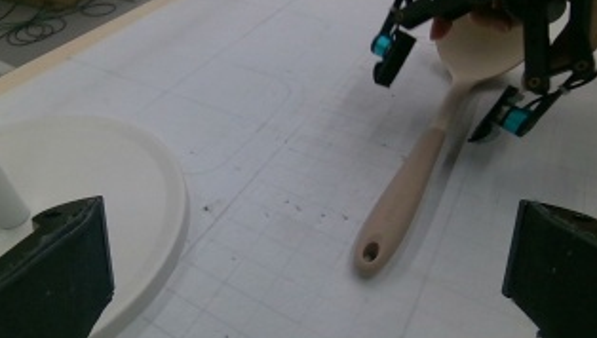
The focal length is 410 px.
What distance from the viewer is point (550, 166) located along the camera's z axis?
31.1cm

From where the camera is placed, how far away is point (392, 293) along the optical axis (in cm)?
22.9

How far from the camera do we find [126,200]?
10.20 inches

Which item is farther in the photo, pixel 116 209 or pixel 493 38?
pixel 493 38

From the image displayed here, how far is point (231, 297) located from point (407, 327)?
9.5 centimetres

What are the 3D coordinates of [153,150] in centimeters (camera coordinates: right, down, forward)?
(-10.6, -1.3, 29.4)

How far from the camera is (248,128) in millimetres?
333

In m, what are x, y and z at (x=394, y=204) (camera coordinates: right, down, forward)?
(0.058, 0.022, 0.257)

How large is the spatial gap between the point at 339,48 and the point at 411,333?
12.02 inches

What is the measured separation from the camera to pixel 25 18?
1.947 m

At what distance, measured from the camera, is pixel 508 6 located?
0.279 meters

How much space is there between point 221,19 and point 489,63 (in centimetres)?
28.8

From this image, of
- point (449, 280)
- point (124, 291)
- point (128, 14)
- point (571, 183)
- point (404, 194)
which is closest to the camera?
point (124, 291)

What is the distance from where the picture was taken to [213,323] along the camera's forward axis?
0.211 m

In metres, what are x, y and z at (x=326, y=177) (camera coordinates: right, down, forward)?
(0.019, 0.006, 0.294)

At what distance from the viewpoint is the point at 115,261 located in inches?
8.84

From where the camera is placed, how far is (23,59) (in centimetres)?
164.9

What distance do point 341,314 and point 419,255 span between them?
0.205ft

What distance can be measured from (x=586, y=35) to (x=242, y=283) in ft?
0.825

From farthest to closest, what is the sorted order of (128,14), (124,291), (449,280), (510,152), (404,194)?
1. (128,14)
2. (510,152)
3. (404,194)
4. (449,280)
5. (124,291)

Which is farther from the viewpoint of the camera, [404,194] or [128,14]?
[128,14]

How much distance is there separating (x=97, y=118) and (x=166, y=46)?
0.146 m

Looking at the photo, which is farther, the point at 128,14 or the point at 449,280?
the point at 128,14
